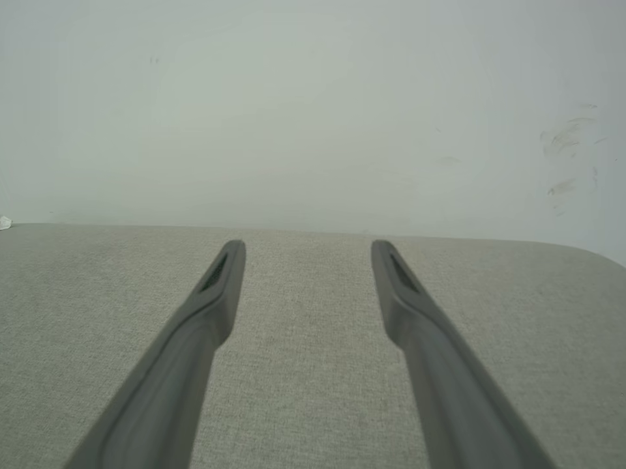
Q1. Is point (577, 142) nearer to the point the photo was taken from than point (203, 251)? Write 1 for yes and 0 for no.
A1. 0

Q2. Is point (286, 170) nearer to the point the photo was taken from than point (424, 337)? Write 1 for yes and 0 for no.
A2. 0

Q3. Is point (45, 73) nearer to the point the photo was taken from than point (295, 429)? Write 1 for yes and 0 for no.
A3. 0

